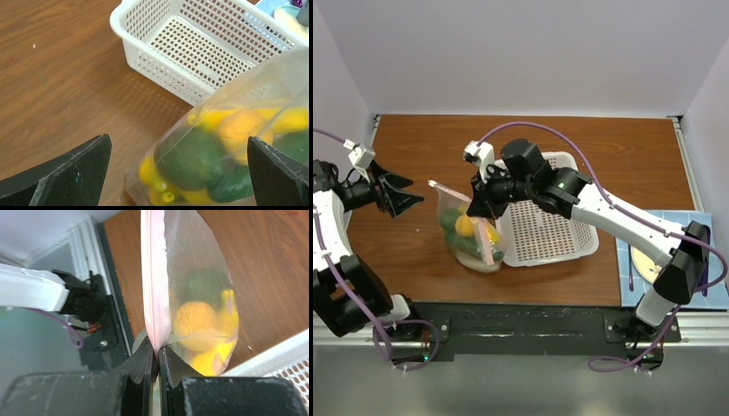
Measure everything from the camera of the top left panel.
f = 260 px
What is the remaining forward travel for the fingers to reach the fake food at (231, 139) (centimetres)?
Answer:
6.1 cm
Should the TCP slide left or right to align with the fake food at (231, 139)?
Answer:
right
